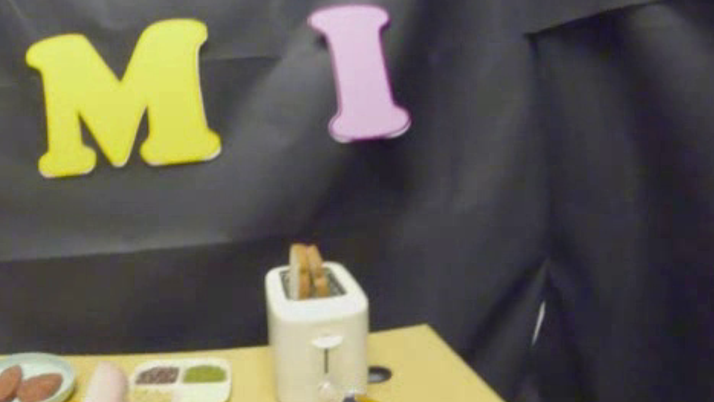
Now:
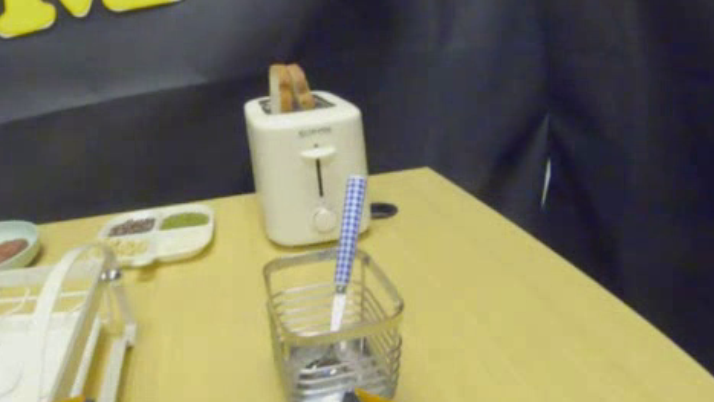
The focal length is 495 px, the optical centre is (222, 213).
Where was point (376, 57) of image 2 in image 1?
[389, 217]
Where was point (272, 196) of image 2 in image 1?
[284, 367]
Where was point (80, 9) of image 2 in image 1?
[119, 159]
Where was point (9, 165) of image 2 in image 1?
[45, 296]
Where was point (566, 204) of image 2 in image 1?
[556, 343]
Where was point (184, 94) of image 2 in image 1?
[210, 251]
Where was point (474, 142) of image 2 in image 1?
[471, 295]
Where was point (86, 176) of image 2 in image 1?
[115, 313]
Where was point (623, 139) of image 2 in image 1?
[611, 289]
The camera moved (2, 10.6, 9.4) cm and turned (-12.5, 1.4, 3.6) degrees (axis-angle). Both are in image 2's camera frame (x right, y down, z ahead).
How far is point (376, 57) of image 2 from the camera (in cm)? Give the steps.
In image 1: (389, 217)
Lens distortion: too large to triangulate
Depth by eye ≈ 80.0 cm
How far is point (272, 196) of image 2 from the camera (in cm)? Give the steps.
In image 1: (284, 367)
Lens distortion: too large to triangulate
Depth by eye ≈ 55.4 cm
